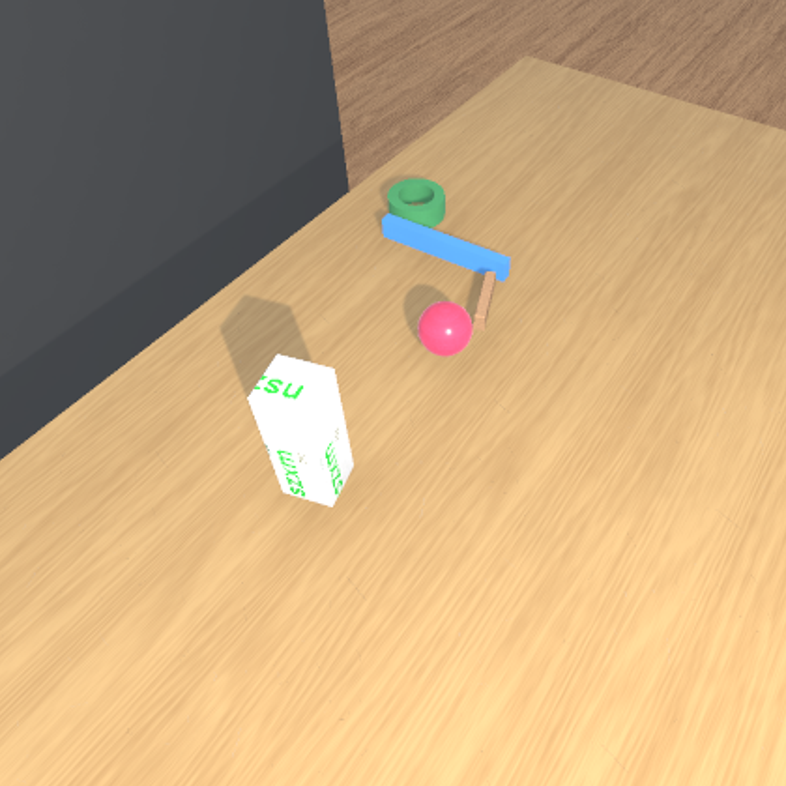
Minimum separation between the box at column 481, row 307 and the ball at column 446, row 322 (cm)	1.0 centimeters
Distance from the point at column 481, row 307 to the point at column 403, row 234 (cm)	11.5 centimeters
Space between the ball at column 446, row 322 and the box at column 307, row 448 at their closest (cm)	10.2 centimeters
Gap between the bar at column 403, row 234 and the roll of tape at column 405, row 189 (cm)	0.9 centimeters
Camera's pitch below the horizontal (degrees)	49 degrees
